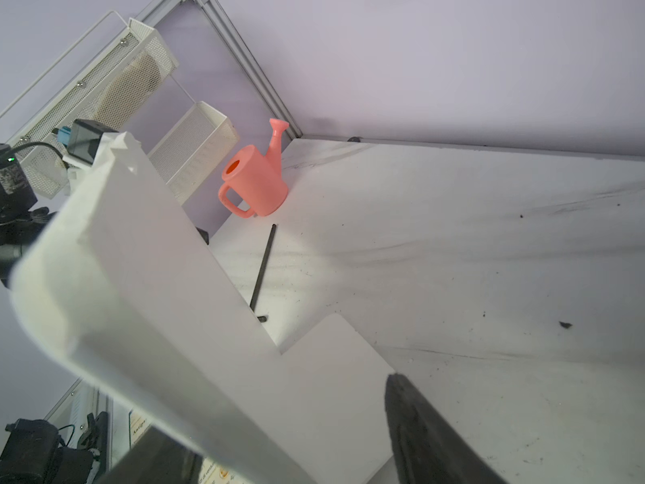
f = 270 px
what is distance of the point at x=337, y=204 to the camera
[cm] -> 49.6 centimeters
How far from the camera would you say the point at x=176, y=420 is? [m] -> 0.064 meters
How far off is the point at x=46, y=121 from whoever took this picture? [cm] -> 45.7 centimeters
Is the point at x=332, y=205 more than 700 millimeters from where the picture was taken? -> nope
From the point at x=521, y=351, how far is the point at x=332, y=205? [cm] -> 32.6 centimeters
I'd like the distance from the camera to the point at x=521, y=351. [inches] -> 10.1 inches
